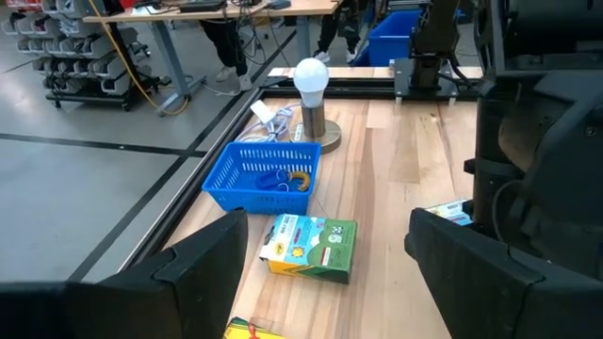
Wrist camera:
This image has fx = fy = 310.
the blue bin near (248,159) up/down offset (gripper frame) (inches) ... down 3.8
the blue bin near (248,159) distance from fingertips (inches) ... 16.2
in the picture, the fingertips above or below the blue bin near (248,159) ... below
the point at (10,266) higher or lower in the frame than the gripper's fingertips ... lower
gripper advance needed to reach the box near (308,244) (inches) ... 8.5
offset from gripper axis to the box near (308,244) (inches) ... left 0.2, down 5.9
